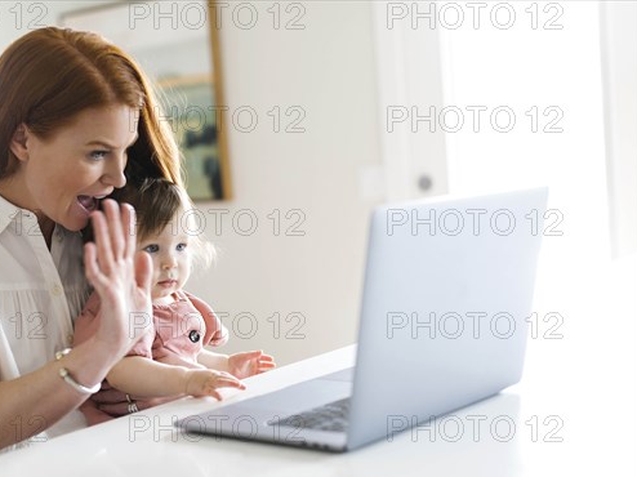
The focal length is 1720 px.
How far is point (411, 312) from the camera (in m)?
1.609
